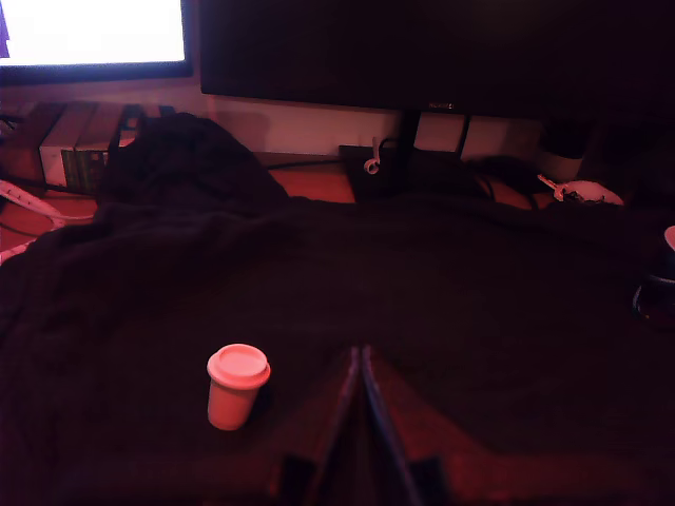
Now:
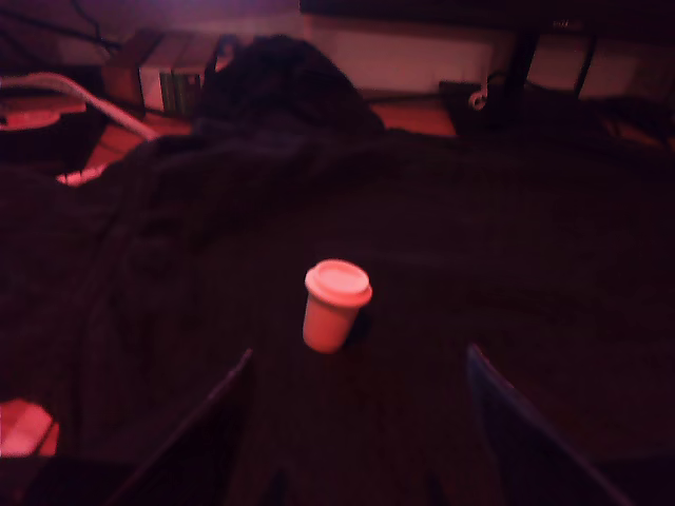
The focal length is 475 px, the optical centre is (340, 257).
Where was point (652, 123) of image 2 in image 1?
[520, 182]
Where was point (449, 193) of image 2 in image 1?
[346, 259]
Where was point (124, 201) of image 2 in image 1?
[26, 296]
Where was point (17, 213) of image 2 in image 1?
out of view
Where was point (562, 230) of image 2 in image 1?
[442, 289]
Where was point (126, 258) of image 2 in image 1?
[29, 356]
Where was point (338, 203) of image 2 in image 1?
[242, 277]
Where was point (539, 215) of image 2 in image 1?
[423, 276]
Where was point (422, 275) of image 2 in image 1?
[320, 343]
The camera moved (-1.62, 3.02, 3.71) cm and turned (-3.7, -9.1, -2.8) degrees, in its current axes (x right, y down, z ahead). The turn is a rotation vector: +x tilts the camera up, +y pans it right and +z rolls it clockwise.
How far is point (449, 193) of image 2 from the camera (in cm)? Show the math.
Match in image 1: (346, 259)
Lens distortion: small
Without the rotation = (346, 259) rotated by (3.7, 9.1, 2.8) degrees = (423, 230)
Shift in y = 230 - 193 = 37 px
Pixels from centre = 230 - 257 = -27 px
Depth = (focal length * move down - pixels from centre * move ahead) / shift = (475 * 3.02 - (-27) * 3.71) / 37 = (1434.5 - (-100.17)) / 37 = 1534.67 / 37 = 41.5 cm
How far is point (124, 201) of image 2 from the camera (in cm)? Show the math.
Match in image 1: (26, 296)
Lens distortion: small
Without the rotation = (26, 296) rotated by (3.7, 9.1, 2.8) degrees = (125, 251)
Shift in y = 251 - 201 = 50 px
Pixels from centre = 251 - 257 = -6 px
Depth = (focal length * move down - pixels from centre * move ahead) / shift = (475 * 3.02 - (-6) * 3.71) / 50 = (1434.5 - (-22.26)) / 50 = 1456.76 / 50 = 29.1 cm
